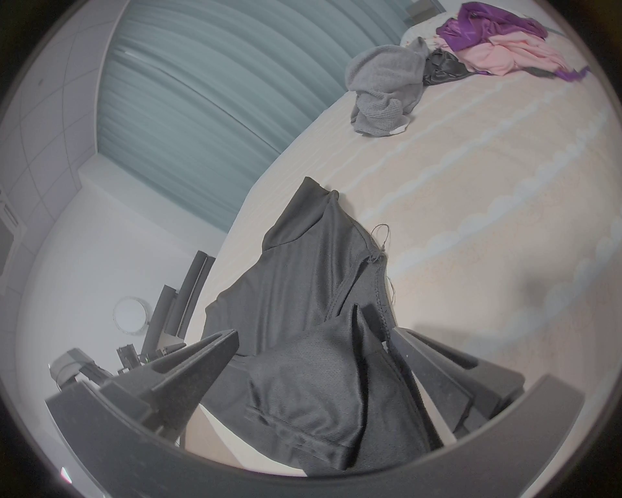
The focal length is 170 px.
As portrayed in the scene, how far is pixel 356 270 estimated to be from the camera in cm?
15.0

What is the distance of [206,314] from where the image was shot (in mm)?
505

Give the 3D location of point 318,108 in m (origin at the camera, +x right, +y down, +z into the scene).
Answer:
(0.065, -1.135, 1.112)

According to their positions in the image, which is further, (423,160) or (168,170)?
(168,170)

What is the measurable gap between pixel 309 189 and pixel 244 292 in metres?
0.244

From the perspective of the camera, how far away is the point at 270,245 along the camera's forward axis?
312 mm

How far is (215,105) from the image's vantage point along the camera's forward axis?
1.059 m

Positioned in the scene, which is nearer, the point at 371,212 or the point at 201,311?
the point at 371,212

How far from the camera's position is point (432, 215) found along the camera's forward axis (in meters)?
0.126

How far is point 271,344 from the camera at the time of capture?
0.195m

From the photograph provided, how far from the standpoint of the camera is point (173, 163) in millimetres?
1484

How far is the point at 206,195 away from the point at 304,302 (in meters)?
2.306

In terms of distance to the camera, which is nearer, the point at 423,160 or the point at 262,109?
the point at 423,160

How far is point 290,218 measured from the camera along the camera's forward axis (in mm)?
287

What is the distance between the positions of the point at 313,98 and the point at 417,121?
1.314 m

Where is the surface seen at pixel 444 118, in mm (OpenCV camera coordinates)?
(181, -176, 152)

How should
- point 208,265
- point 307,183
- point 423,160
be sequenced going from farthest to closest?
point 208,265 → point 307,183 → point 423,160

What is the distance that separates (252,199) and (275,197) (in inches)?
20.12

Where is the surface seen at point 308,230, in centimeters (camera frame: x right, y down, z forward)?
(-0.3, -2.9, 25.7)

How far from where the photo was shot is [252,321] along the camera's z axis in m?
0.259

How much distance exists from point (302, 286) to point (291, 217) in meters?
0.132

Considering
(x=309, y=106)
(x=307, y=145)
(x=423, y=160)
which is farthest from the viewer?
(x=309, y=106)

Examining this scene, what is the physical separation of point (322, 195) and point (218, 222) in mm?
2504
